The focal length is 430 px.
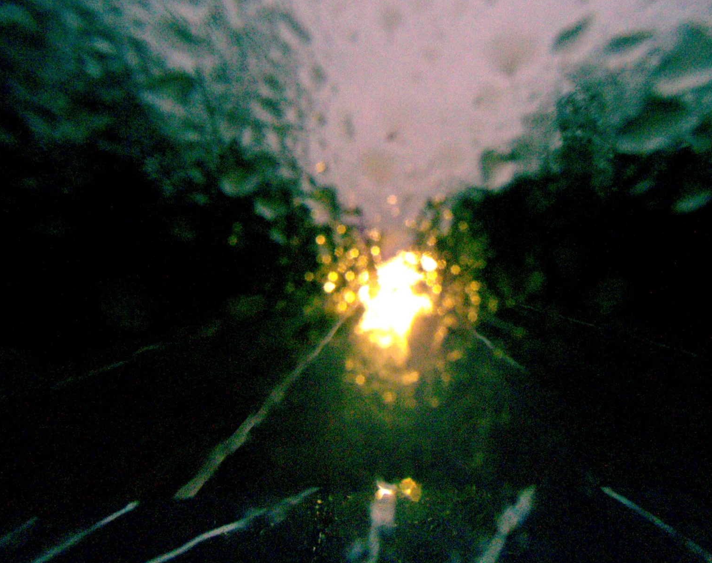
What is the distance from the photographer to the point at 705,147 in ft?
120

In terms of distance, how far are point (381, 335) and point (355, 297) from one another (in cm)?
1524

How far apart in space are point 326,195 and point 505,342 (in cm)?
3396

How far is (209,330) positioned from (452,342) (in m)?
8.41

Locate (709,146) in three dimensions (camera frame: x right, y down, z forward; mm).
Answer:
(30584, -11635, 34423)

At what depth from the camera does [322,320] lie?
14.7 meters

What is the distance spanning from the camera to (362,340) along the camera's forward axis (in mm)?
9929

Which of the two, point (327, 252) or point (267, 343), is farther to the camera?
point (327, 252)

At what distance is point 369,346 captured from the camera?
9.02 meters

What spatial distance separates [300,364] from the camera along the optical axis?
308 inches

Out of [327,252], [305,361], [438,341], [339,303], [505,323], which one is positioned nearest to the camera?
[305,361]

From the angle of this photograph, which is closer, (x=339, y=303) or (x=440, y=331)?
(x=440, y=331)

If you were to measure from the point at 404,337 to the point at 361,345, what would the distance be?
1.04 meters

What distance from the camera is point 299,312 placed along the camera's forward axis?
59.3 feet

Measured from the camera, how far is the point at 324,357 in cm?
822

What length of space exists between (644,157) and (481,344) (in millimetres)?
26496

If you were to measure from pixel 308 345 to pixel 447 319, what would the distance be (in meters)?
4.73

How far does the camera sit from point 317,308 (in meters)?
19.9

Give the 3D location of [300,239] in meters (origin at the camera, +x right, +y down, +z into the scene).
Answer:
(-5.35, -3.99, 41.36)

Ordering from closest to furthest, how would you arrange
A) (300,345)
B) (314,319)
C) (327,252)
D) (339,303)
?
(300,345), (314,319), (339,303), (327,252)

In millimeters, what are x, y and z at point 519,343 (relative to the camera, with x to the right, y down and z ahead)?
(3448, 1319, 8818)

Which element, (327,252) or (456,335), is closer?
(456,335)

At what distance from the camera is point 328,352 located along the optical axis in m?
8.84
